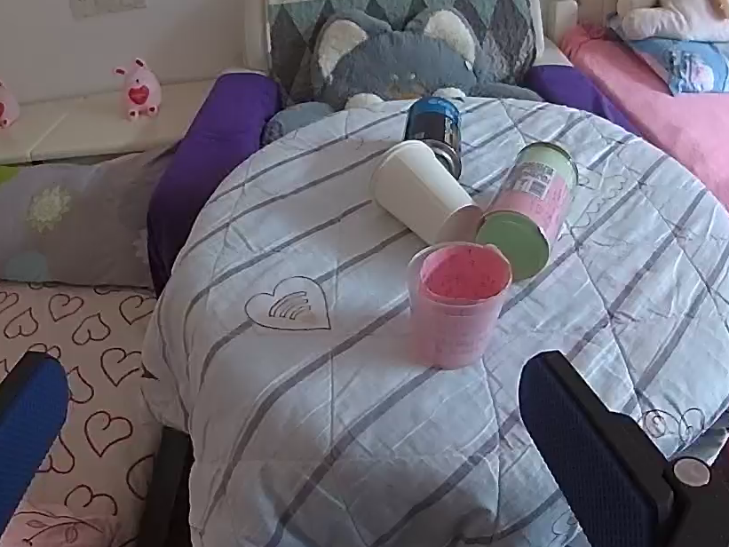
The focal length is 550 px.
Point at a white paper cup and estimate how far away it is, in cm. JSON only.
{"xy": [423, 193], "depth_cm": 46.3}
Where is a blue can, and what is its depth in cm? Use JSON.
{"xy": [432, 126], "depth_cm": 54.8}
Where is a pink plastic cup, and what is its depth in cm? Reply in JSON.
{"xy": [455, 304], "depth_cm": 32.4}
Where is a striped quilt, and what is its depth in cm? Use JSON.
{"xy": [363, 413], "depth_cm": 33.9}
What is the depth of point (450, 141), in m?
0.530
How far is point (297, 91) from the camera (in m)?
1.315
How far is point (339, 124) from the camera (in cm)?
70.4
